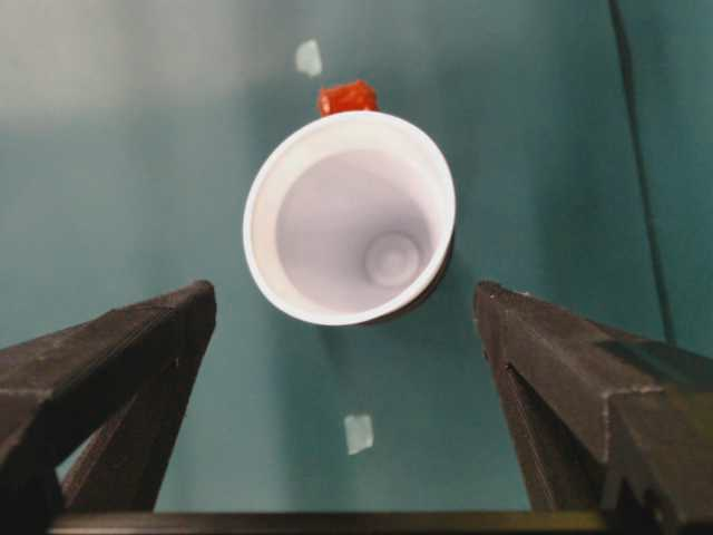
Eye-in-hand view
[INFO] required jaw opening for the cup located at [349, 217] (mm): 74
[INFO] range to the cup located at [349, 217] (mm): 299
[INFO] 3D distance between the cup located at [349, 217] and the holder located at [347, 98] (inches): 2.1
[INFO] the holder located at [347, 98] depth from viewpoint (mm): 268
